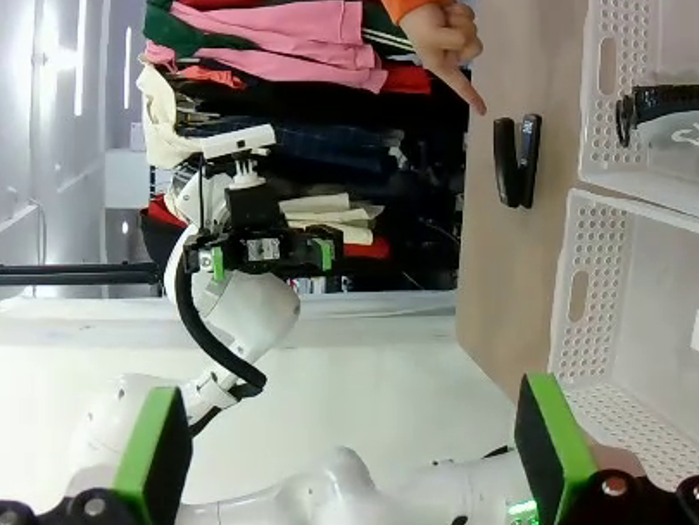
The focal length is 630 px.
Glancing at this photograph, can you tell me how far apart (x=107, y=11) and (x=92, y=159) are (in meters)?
1.488

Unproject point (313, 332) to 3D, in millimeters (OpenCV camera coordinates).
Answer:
(-119, 230, 2047)

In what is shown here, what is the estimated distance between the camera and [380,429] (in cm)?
199.5

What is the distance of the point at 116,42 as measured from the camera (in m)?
5.397

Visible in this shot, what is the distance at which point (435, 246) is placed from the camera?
2.719 m

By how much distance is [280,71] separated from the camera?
172.8 cm

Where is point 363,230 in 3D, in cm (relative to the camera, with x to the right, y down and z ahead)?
(4.6, -10.5, 207.2)

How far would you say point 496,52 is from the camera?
846 mm

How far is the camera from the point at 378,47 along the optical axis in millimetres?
1792

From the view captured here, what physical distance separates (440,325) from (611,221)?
5.424 feet

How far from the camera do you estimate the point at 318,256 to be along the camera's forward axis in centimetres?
61.3

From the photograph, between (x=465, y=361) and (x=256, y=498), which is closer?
(x=256, y=498)

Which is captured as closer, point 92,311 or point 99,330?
point 99,330

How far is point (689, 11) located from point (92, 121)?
5.333 meters

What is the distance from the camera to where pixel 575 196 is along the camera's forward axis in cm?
55.3

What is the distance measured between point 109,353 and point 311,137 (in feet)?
2.940

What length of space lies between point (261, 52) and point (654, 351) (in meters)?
1.477

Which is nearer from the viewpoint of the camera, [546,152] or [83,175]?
[546,152]

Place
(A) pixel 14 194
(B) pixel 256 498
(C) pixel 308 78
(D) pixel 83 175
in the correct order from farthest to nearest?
(D) pixel 83 175
(A) pixel 14 194
(C) pixel 308 78
(B) pixel 256 498

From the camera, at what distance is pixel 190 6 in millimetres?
1743

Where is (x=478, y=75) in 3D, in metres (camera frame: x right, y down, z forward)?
(0.197, -0.282, 0.905)

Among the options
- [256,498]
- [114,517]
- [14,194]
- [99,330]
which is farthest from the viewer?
[14,194]

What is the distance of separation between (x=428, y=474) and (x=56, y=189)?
401.4 centimetres
